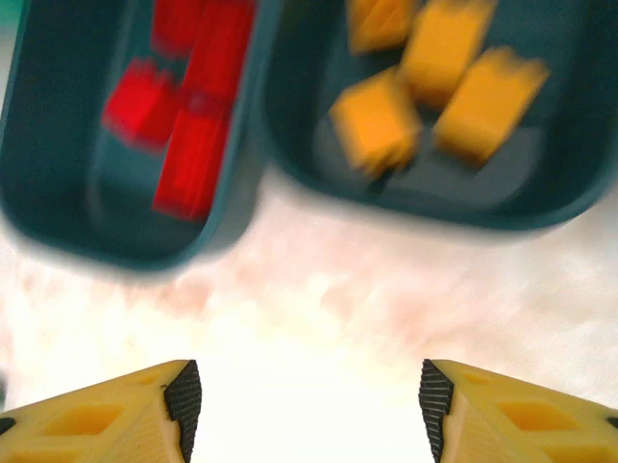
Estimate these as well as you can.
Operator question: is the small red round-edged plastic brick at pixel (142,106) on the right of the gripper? No.
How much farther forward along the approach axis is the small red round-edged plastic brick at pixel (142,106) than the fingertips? 0.186 meters.
